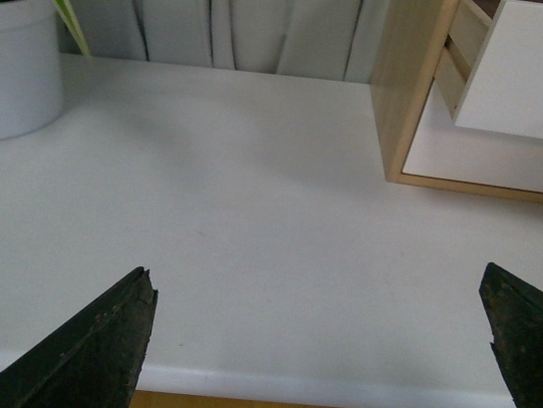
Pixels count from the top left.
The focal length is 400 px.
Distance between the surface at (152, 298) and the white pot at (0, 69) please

around 39.4 centimeters

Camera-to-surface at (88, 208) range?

around 35.4 centimeters

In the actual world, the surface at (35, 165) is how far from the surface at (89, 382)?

around 39.5 centimeters

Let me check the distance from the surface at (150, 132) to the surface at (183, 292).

around 24.5 centimeters

